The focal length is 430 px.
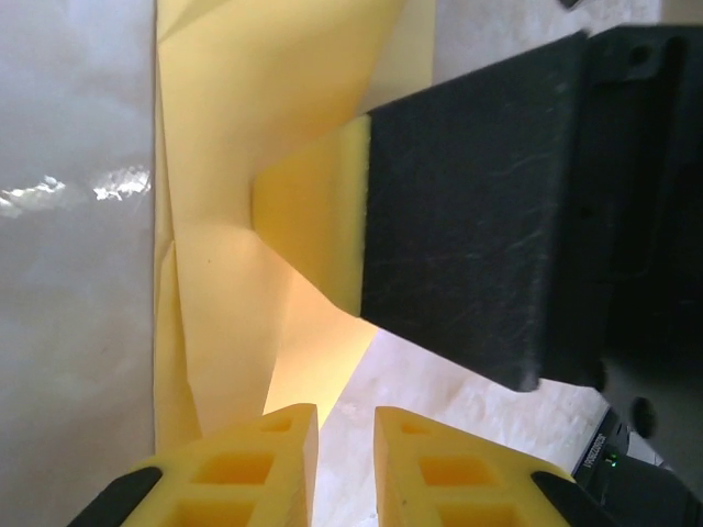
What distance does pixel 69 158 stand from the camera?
7.6 centimetres

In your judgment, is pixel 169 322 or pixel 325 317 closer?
pixel 169 322

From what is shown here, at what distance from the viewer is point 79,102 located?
0.08m

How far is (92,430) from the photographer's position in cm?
8.4

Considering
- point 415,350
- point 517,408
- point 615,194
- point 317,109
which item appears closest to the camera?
point 615,194

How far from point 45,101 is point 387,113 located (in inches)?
2.29

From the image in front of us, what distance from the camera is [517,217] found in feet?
0.21

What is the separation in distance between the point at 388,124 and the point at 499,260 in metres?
0.03

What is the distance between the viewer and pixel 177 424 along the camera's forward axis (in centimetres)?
9.6

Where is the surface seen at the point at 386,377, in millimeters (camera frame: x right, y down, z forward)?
(14, 38, 149)

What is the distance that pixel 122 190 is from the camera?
8.3 cm

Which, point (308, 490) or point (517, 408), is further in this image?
point (517, 408)

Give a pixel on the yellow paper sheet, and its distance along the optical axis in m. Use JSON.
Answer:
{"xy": [253, 110], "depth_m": 0.101}

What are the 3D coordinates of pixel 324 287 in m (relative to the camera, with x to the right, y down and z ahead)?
(-0.004, 0.004, 0.079)

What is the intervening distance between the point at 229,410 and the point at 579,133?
0.306 feet

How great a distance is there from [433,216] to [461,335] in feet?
0.06

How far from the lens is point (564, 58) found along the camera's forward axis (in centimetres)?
6.1

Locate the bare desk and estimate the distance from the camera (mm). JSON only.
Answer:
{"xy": [66, 329], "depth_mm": 79}

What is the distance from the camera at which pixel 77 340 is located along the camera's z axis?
80mm
